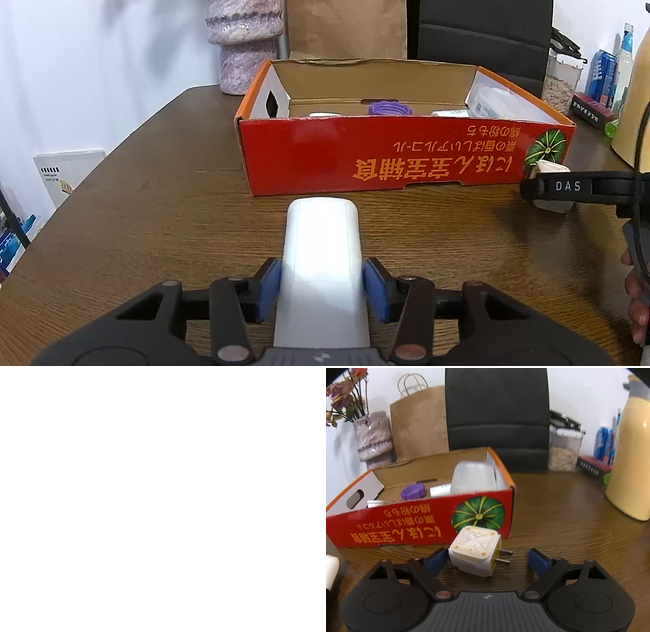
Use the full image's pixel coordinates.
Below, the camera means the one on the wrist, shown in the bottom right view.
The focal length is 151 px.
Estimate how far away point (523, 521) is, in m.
0.219
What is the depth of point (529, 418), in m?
0.299
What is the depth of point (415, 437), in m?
0.364
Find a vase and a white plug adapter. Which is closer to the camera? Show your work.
Vase: at (373, 436), depth ≈ 31.0 cm
White plug adapter: at (476, 550), depth ≈ 13.7 cm
Comparison: 13.7 < 31.0
Answer: white plug adapter
